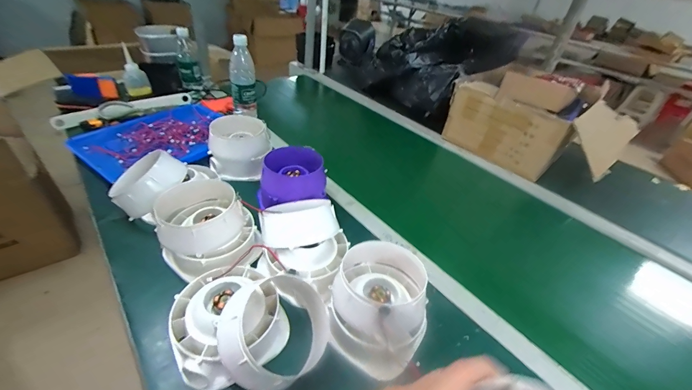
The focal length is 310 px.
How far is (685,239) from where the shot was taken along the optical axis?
2.382ft

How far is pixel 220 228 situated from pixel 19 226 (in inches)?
47.34

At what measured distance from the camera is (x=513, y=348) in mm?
432

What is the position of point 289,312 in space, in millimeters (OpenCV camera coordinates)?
(-83, 173, 450)

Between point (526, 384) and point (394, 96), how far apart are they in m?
0.959

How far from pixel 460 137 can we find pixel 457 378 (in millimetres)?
776

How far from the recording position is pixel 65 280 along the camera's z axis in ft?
4.129

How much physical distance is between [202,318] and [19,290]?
53.41 inches

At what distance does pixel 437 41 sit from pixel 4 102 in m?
1.511

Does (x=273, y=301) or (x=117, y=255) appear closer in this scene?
(x=273, y=301)

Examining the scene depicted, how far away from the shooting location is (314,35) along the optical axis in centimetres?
124.9

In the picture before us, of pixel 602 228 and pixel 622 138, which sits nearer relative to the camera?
pixel 602 228

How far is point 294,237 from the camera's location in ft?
1.652

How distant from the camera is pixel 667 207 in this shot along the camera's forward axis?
0.778 metres

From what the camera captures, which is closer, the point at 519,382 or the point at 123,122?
the point at 519,382

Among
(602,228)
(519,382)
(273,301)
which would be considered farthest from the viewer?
(602,228)

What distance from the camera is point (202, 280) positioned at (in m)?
0.417

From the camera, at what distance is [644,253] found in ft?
2.138

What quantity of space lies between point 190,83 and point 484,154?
99.3 centimetres

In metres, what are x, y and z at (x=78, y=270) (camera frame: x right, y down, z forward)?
(-1.122, 0.316, 1.282)

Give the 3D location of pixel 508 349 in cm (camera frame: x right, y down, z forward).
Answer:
(23.0, 21.8, 43.2)

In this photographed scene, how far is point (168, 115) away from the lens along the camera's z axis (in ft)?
2.749

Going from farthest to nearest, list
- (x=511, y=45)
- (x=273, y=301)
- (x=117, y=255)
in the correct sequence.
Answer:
1. (x=511, y=45)
2. (x=117, y=255)
3. (x=273, y=301)
